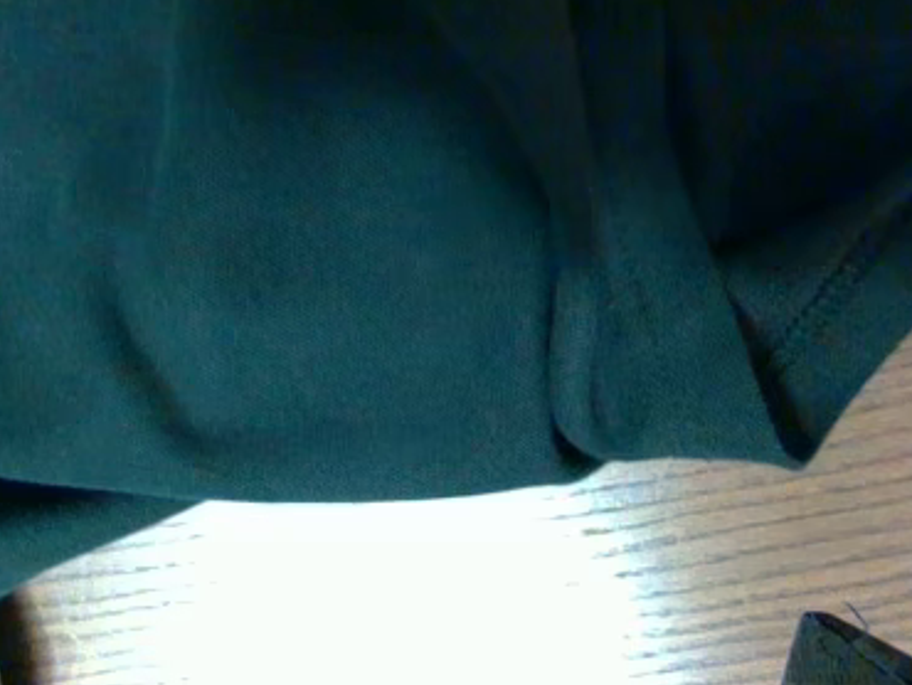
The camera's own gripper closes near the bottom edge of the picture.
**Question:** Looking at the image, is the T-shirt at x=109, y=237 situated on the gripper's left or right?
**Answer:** left

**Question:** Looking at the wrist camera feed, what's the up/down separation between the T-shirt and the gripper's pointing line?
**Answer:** 31 millimetres up

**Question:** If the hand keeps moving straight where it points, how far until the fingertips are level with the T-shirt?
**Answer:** 90 millimetres

